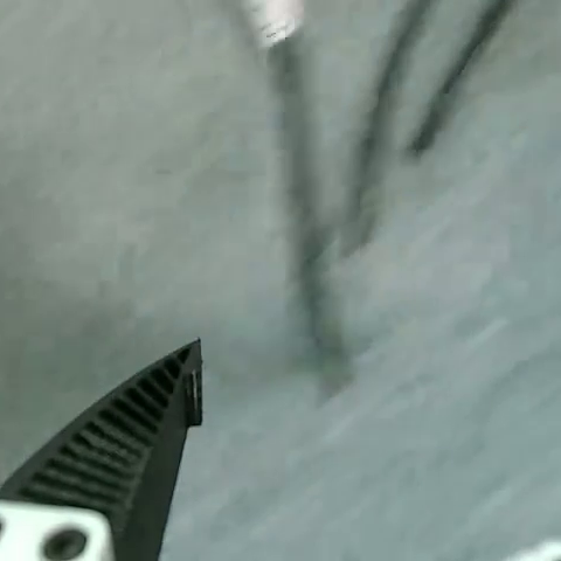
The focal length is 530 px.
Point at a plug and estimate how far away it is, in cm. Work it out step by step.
Pixel: (270, 19)
Edges: (253, 24), (300, 24)
Apparent size = 300 - 253 = 47 px
True size ≈ 1.8 cm
Depth = focal length * true size / apparent size = 530 * 1.8 / 47 = 20.3 cm
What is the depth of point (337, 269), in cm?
19.1
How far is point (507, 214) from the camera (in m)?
0.17
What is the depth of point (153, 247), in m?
0.22
